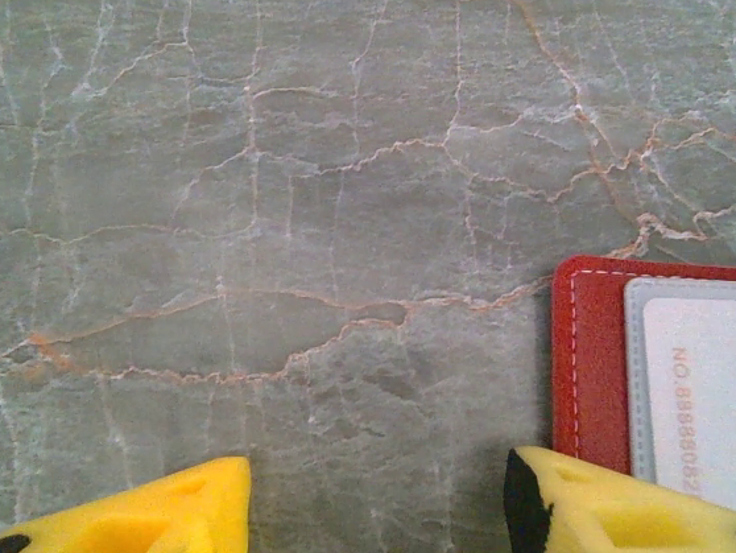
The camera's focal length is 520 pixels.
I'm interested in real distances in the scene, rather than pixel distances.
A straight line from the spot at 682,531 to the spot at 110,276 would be 4 in long.
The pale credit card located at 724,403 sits 4 in from the camera.
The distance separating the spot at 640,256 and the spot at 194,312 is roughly 4 in.
